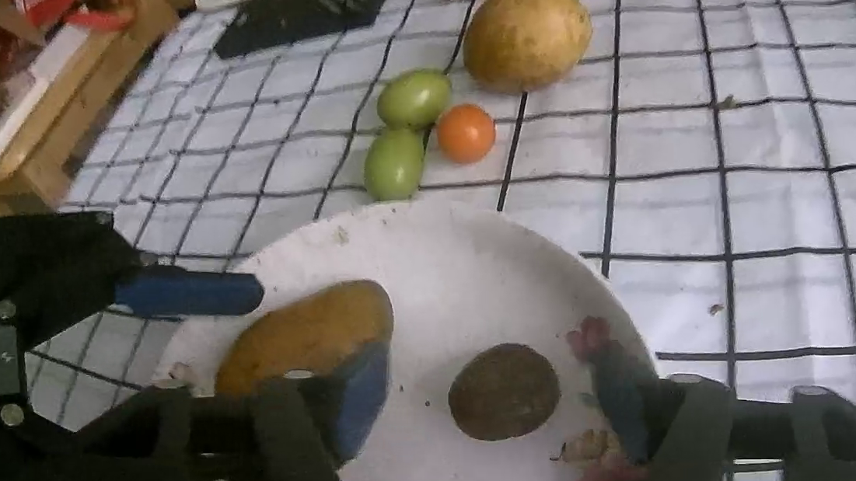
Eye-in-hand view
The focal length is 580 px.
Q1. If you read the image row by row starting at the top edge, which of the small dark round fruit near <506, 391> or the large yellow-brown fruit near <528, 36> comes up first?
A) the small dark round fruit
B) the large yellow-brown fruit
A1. B)

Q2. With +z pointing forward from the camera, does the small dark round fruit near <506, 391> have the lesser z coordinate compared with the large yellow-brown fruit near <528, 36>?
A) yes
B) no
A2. A)

